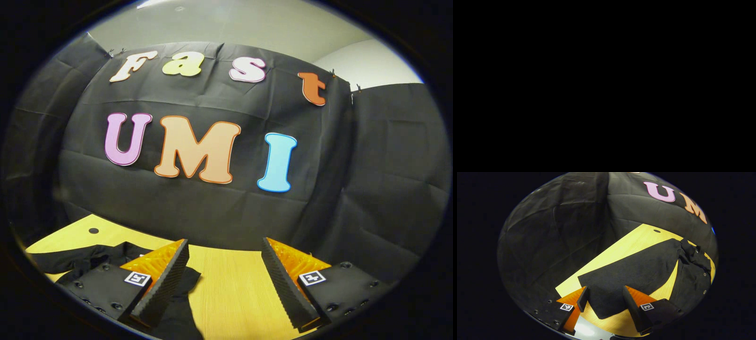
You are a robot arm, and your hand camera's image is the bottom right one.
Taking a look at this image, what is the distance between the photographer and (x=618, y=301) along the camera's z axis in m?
0.112

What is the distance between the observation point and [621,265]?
179 mm

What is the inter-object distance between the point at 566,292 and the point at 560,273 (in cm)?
39.3

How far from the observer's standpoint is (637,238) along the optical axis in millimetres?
296

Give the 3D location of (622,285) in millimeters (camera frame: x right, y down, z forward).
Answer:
(33, 66, 139)

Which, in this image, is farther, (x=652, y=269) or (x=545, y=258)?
(x=545, y=258)

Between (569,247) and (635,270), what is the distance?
0.436m

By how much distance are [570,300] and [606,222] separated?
0.790 m

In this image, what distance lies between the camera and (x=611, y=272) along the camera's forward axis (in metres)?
0.164

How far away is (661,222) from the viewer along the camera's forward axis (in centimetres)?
44.1

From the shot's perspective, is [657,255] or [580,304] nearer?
[580,304]

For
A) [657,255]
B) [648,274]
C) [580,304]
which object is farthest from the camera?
[657,255]

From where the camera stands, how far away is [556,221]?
0.994 feet

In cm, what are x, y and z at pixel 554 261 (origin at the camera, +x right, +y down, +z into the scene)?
(-32.4, 3.0, 38.2)

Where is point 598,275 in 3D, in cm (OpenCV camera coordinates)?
(-1.8, 4.7, 16.0)

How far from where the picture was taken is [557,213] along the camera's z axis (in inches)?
11.09

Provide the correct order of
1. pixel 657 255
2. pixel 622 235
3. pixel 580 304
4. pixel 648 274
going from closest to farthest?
pixel 580 304, pixel 648 274, pixel 657 255, pixel 622 235

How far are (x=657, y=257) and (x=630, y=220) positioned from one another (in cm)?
57.1

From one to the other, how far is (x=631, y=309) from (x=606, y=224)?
785 millimetres

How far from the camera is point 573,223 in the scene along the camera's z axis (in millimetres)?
401

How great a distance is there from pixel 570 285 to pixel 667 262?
28.3cm

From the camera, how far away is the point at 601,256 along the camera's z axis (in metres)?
0.207

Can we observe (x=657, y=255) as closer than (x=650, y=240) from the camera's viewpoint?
Yes
